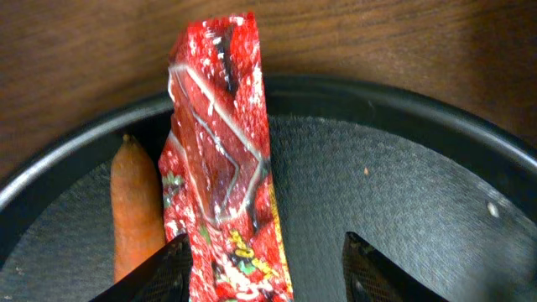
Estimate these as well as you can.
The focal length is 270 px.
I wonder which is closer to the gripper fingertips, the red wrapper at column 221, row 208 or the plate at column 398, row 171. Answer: The red wrapper.
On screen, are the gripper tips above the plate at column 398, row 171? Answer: No.
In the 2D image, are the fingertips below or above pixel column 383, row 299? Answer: Above.
